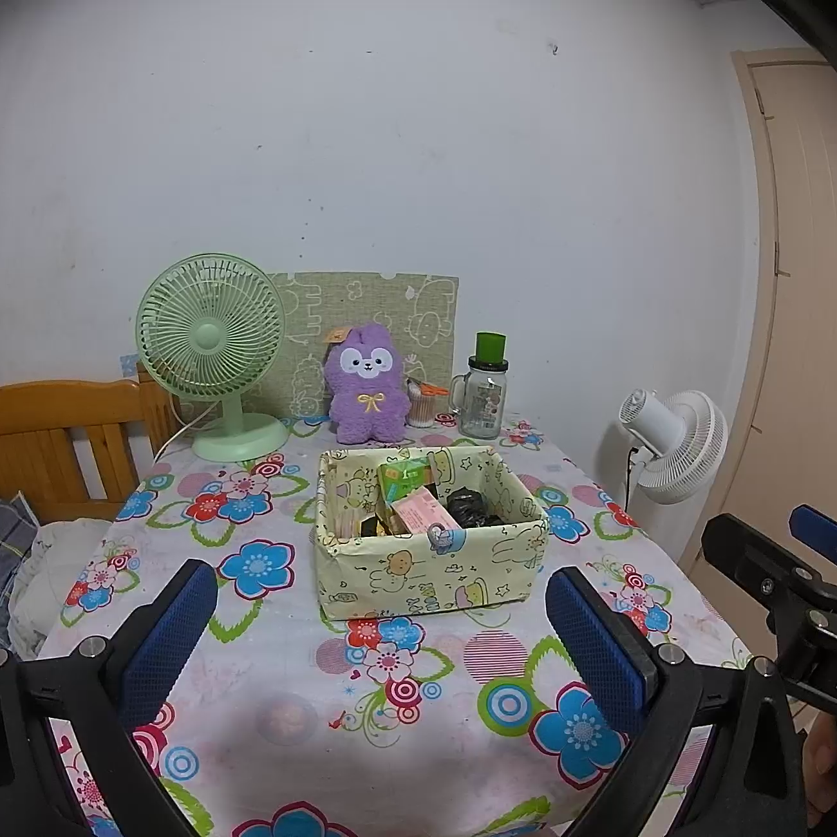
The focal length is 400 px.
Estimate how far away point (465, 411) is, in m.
0.71
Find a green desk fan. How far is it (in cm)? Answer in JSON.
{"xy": [208, 320], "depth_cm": 47.0}
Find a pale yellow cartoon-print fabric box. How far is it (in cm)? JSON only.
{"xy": [394, 573], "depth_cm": 30.2}
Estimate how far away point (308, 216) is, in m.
0.63
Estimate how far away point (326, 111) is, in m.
0.53
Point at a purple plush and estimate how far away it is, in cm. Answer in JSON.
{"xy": [362, 367], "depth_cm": 66.8}
